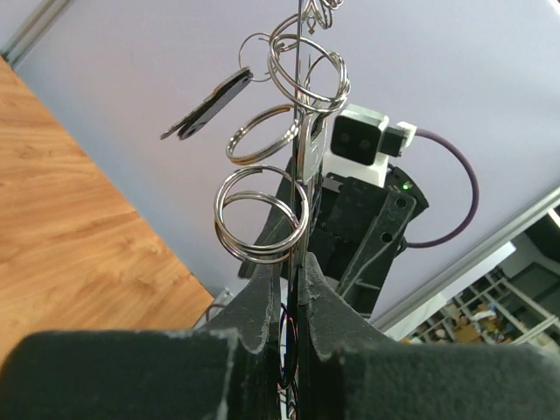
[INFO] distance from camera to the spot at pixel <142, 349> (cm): 3.3
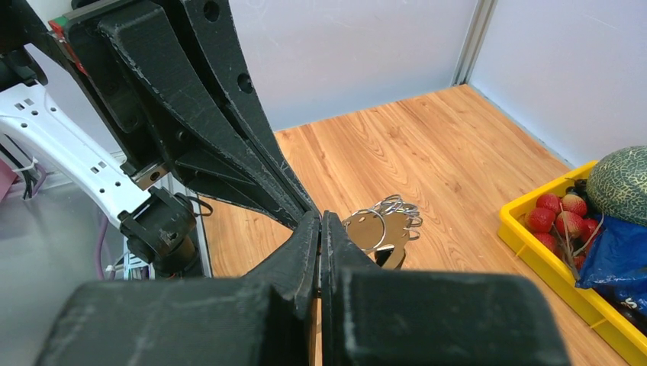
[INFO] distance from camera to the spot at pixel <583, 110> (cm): 62.3
